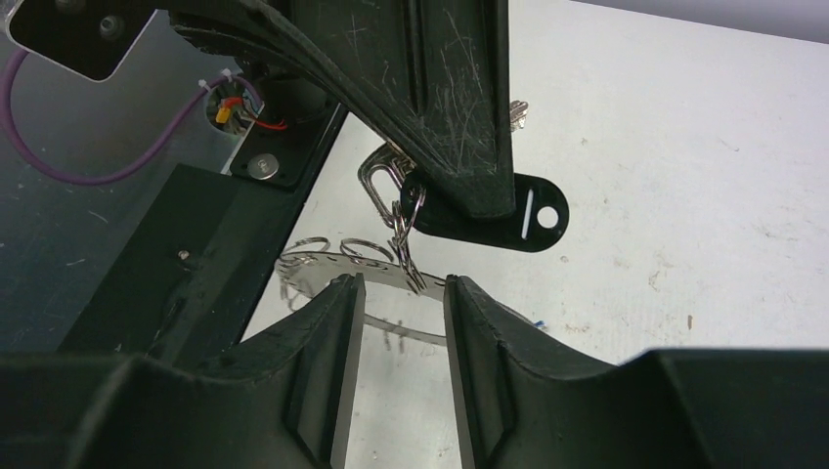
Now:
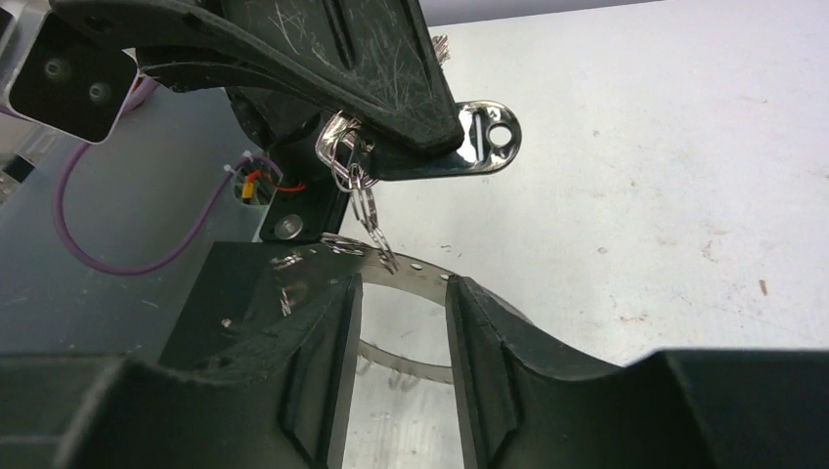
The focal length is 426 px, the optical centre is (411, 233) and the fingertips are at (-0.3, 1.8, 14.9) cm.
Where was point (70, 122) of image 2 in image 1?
[72, 57]
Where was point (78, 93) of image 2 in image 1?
[86, 22]
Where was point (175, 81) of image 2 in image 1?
[207, 44]
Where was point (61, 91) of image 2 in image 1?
[68, 20]
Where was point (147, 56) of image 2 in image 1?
[183, 16]
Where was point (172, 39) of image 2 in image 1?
[224, 18]
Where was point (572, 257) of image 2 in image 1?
[536, 259]
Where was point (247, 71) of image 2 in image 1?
[295, 65]
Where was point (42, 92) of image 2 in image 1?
[47, 20]
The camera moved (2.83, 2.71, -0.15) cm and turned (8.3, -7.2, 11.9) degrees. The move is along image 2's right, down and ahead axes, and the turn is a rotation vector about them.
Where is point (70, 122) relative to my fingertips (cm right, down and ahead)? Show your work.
Same point in image 1: (72, 57)
Lens distortion: small
With the camera's turn undone = (72, 57) rotated by (-8.3, 7.2, -11.9) degrees = (142, 195)
Shift in y = 195 - 122 = 73 px
Pixels from centre = 195 - 233 = -38 px
Depth = (focal length * move down - pixels from centre * move ahead) / shift = (426 * 2.71 - (-38) * (-0.15)) / 73 = (1154.46 - 5.7) / 73 = 1148.76 / 73 = 15.7 cm
Right of the camera ≈ -12.8 cm
Down from the camera ≈ -4.1 cm
Offset = (right, down, depth) - fingertips = (-12.8, -4.1, 15.7) - (-0.3, 1.8, 14.9) = (-12.5, -5.9, 0.8) cm
Between the fingers? no
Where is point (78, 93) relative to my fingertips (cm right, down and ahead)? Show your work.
Same point in image 1: (86, 22)
Lens distortion: small
With the camera's turn undone = (86, 22) rotated by (-8.3, 7.2, -11.9) degrees = (150, 164)
Shift in x = 150 - 78 = 72 px
Pixels from centre = 150 - 411 = -261 px
Depth = (focal length * move right - pixels from centre * move ahead) / shift = (426 * 2.83 - (-261) * (-0.15)) / 72 = (1205.58 - 39.15) / 72 = 1166.43 / 72 = 16.2 cm
Right of the camera ≈ -12.9 cm
Down from the camera ≈ -5.4 cm
Offset = (right, down, depth) - fingertips = (-12.9, -5.4, 16.2) - (-0.3, 1.8, 14.9) = (-12.6, -7.2, 1.3) cm
Between the fingers? no
